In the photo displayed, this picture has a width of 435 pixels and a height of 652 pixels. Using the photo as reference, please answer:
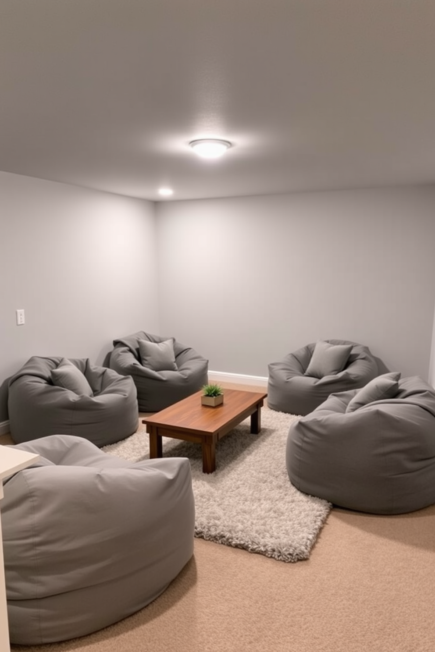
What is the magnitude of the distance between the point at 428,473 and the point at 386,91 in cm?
219

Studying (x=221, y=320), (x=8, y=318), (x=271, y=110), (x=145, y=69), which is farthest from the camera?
(x=221, y=320)

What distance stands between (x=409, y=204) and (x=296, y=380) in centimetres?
224

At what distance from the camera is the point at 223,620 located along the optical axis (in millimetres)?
2107

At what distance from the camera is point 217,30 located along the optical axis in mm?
1670

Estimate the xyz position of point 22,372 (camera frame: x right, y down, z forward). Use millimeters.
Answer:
(-1694, 406, 4195)

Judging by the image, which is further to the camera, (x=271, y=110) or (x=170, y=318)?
(x=170, y=318)

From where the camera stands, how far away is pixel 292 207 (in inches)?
223

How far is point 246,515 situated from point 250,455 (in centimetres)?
94

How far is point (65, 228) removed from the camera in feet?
16.3

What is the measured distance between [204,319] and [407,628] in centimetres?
463

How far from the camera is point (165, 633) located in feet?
6.67

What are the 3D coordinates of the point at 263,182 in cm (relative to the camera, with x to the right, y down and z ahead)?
(47, -145, 486)

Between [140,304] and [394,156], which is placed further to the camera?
[140,304]

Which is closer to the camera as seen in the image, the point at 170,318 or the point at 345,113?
the point at 345,113

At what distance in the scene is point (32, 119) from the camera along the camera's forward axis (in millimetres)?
2701

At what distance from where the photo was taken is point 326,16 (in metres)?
1.58

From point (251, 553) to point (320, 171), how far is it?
318 centimetres

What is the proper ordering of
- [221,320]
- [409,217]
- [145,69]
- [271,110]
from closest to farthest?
[145,69] → [271,110] → [409,217] → [221,320]

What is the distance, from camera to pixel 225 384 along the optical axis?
20.1ft

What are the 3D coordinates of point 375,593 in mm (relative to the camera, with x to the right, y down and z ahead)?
(743, 1260, 2275)

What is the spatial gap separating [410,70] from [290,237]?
372 centimetres

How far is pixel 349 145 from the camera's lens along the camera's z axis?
3.29m
